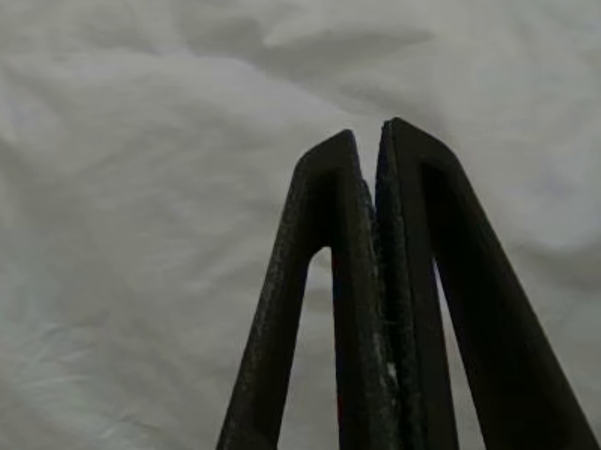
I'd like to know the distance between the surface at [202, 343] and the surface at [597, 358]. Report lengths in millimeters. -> 218 mm
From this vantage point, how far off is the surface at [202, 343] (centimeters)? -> 55.7 cm
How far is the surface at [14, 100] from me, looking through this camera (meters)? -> 0.523 m
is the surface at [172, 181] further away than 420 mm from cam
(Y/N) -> Y
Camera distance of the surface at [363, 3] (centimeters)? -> 51.7 cm
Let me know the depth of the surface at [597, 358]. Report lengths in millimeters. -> 544 mm
